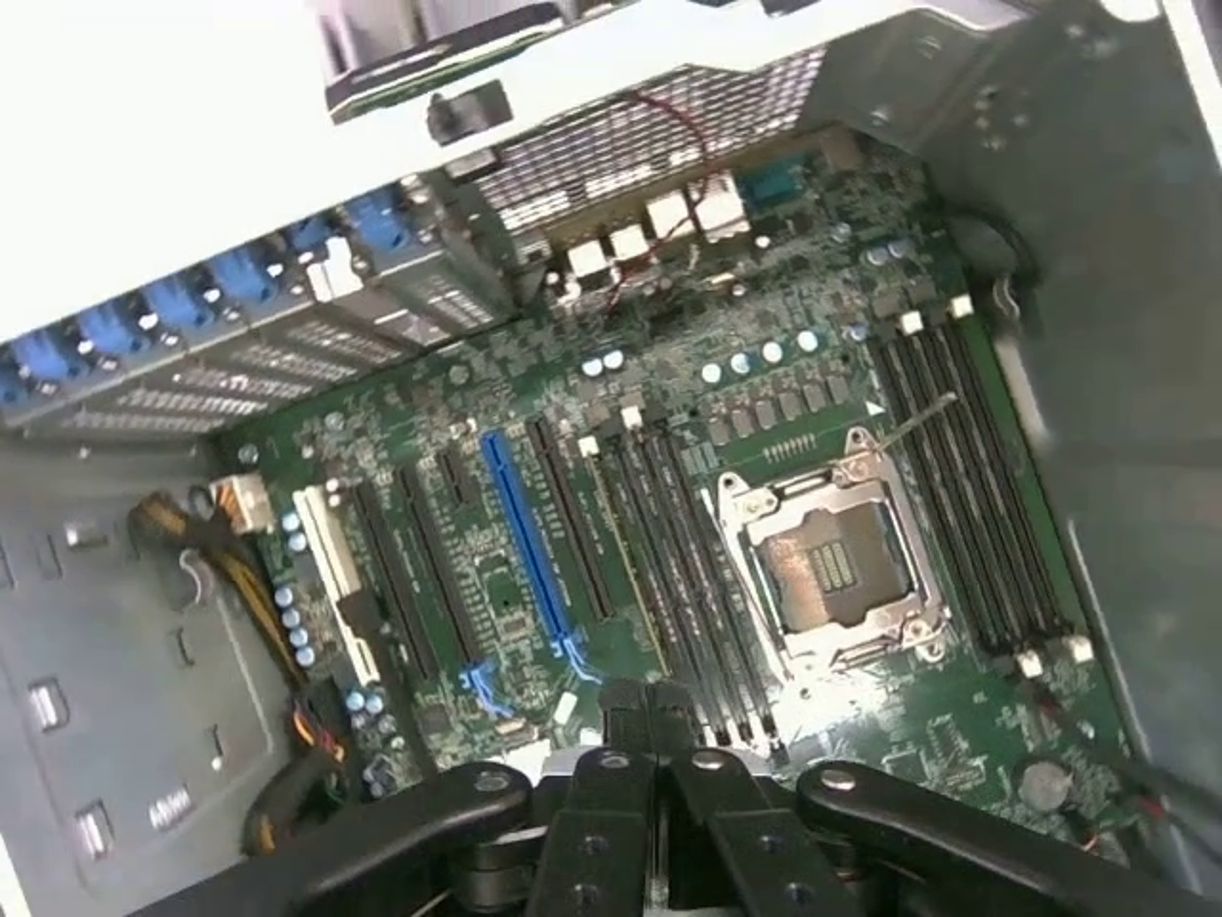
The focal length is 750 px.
Is the CPU socket more than 9 centimetres wide from edge to edge? Answer yes or no.
=> no
If we moved the CPU socket instead of the camera, which way sideways would it need to go to be horizontally centred in the photo?
=> left
